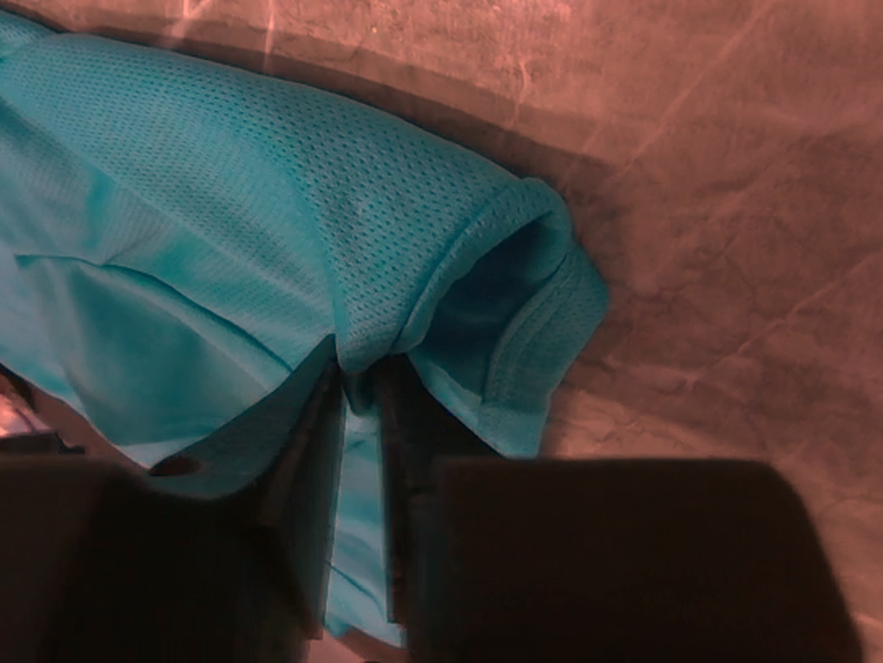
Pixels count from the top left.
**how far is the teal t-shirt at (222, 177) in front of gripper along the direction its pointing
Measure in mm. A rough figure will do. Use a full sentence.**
The along-axis distance from the fingertips to the teal t-shirt at (222, 177) works out to 18 mm.

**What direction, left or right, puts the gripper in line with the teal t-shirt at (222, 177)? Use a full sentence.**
Measured against the claw, the teal t-shirt at (222, 177) lies left.

